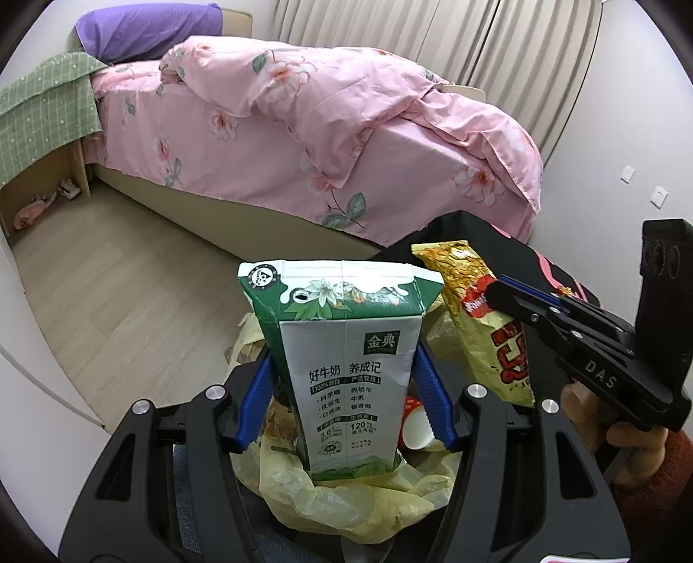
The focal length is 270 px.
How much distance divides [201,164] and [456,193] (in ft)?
2.19

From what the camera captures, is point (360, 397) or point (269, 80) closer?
point (360, 397)

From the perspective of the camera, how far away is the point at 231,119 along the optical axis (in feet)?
1.71

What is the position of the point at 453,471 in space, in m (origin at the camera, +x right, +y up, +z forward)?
(0.079, -0.140, 0.141)

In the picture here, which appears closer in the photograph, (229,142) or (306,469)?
(306,469)

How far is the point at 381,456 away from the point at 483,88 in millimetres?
2341

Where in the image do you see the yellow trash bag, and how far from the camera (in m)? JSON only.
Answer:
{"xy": [347, 498], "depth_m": 0.108}

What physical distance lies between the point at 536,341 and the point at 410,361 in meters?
0.23

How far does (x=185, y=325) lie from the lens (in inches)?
26.17

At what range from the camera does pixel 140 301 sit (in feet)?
2.15

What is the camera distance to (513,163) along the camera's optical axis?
0.38 m

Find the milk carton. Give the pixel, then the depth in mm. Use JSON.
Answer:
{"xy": [347, 368], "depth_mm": 98}

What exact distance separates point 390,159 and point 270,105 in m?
0.25

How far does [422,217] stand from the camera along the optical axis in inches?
20.79

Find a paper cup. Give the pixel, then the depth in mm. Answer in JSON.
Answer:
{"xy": [416, 429], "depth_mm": 222}

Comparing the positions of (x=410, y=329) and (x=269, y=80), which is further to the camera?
(x=269, y=80)

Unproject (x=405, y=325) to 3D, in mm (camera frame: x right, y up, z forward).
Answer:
(23, -18, 95)

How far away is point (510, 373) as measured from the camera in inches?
5.91

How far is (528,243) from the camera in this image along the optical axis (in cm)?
161.5

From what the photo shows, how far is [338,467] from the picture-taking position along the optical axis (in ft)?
0.39
